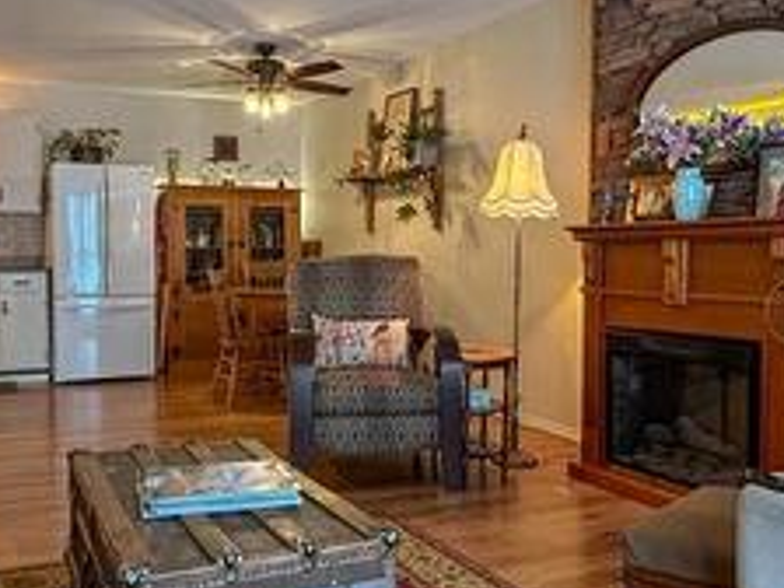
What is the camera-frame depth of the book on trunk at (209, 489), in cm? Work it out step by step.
Opposite edges: (138, 495), (299, 482)
Physical span across the view ≈ 31.9 cm
Apparent span = √((299 - 138)² + (495 - 482)²) = 162 px
Focal length ≈ 860 px
Distance = focal length · physical span / apparent span = 860 · 31.9 / 162 = 169.3 cm
